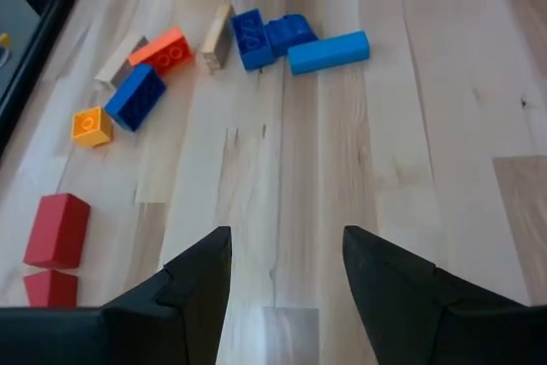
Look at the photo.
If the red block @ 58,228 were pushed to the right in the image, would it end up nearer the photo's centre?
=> yes
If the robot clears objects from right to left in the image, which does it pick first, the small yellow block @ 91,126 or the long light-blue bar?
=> the long light-blue bar
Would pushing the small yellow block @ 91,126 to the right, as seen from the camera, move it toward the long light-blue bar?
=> yes
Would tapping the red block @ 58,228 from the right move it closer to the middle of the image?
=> no
